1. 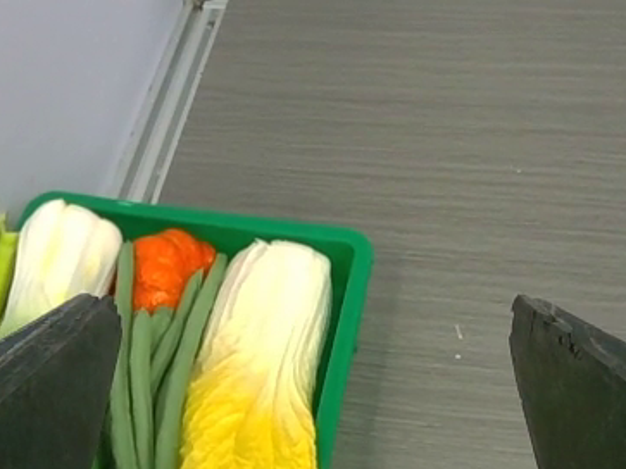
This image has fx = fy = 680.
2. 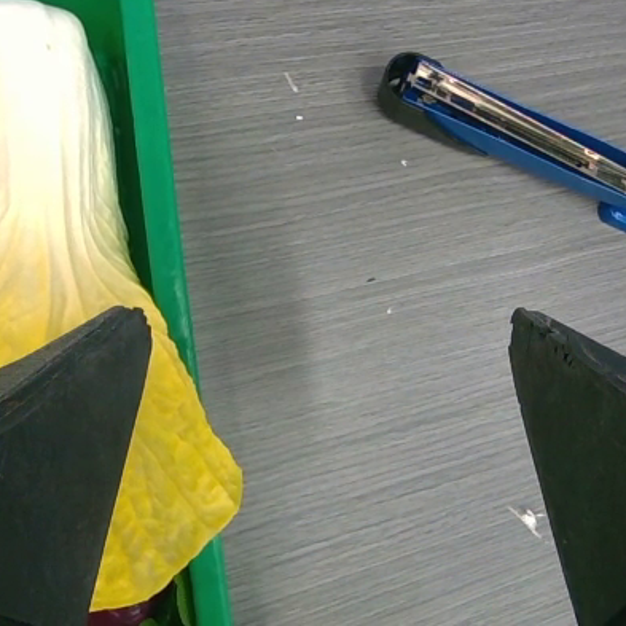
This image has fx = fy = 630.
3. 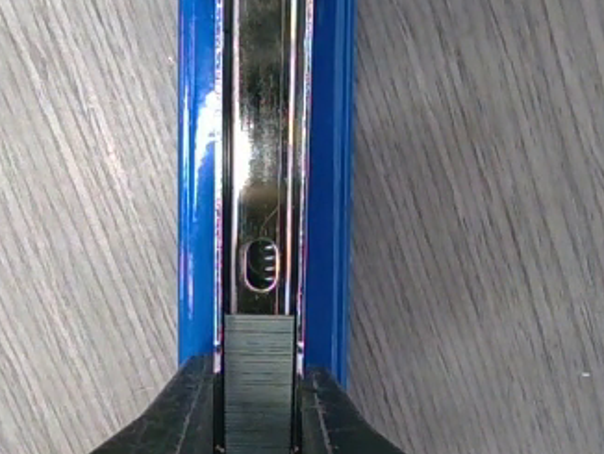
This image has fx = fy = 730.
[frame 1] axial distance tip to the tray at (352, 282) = 159 millimetres.
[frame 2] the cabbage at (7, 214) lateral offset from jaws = Left by 100 millimetres.
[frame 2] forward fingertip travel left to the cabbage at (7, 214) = 50 millimetres.
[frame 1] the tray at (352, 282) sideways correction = Right by 20 millimetres.
